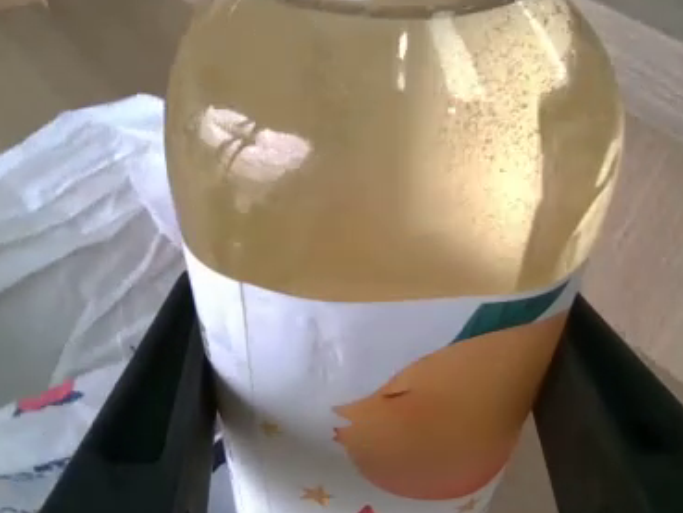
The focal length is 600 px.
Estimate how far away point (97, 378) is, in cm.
29.3
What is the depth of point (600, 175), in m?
0.08
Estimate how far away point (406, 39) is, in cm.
6.9
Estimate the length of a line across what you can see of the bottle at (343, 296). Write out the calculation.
Physical size ≈ 5.5 cm
Opposite edges: (195, 296), (574, 296)
Size in pixels = 574 - 195 = 379 px
